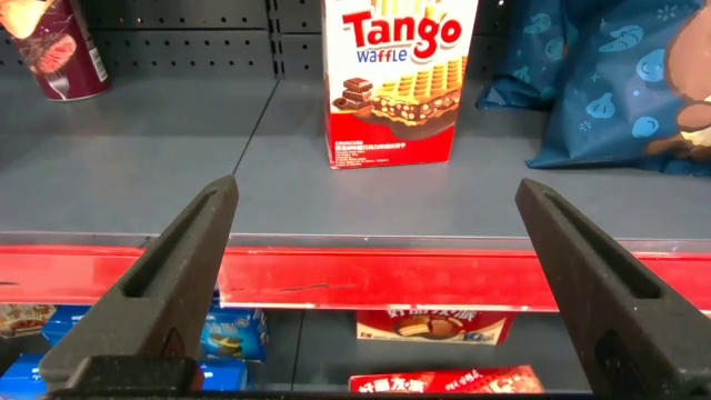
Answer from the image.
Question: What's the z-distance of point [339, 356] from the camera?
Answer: 24.6 inches.

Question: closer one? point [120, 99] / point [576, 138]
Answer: Point [576, 138].

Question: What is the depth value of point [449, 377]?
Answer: 20.3 inches.

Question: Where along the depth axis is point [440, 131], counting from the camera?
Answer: 12.6 inches.

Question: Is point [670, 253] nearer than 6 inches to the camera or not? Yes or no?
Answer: No.

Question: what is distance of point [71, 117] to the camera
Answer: 15.7 inches.

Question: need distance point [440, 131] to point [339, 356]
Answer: 18.2 inches.

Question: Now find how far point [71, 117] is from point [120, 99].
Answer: 2.1 inches.

